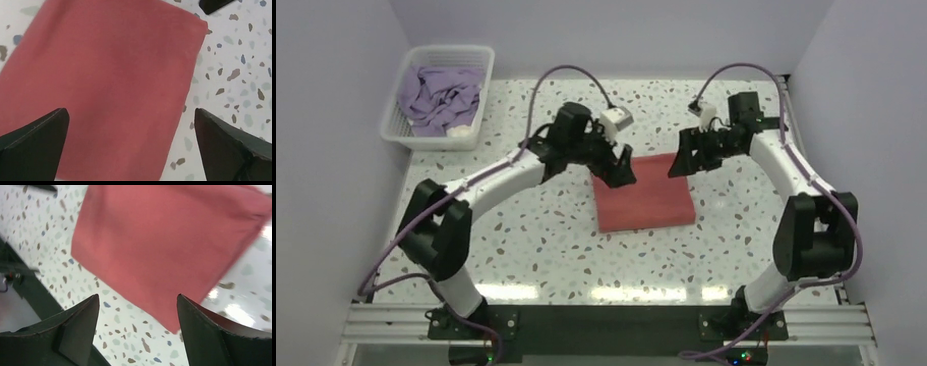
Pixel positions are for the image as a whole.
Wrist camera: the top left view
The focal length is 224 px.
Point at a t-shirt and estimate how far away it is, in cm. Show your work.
Location: (99, 86)
Opposite edges: (17, 47), (184, 102)
Apparent size = √((184 - 17)² + (102 - 47)²) = 176 px
Physical size ≈ 21.2 cm
Depth = focal length × physical size / apparent size = 224 × 21.2 / 176 = 27.0 cm
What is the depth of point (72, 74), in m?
0.27
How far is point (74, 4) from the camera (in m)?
0.28
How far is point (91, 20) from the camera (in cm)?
28.1
